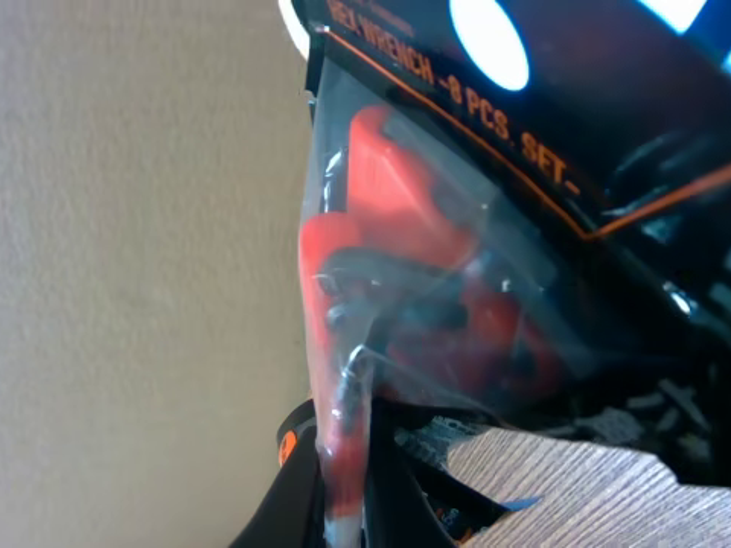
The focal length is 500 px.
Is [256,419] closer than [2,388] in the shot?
No

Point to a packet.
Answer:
[393, 261]

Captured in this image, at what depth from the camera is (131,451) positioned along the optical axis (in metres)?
0.37

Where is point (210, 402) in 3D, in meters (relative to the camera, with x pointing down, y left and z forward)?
(0.099, 0.119, 0.375)

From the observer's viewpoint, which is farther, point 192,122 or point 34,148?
point 192,122

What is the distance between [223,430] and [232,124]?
0.936ft

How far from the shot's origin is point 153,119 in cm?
20.2

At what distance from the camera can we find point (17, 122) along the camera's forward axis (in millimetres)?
176

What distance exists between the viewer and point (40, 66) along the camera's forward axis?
0.549 feet

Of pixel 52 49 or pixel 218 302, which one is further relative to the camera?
pixel 218 302

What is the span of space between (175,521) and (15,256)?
0.38 meters

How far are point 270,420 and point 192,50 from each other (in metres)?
0.34

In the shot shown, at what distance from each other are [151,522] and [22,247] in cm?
36.4

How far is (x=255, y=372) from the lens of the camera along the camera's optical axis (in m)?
0.38

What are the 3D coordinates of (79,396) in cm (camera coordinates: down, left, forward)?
(7.5, 17.5, 29.6)

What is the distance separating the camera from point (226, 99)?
8.32 inches

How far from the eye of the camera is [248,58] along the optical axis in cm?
20.3

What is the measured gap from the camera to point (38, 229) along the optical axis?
0.685 feet
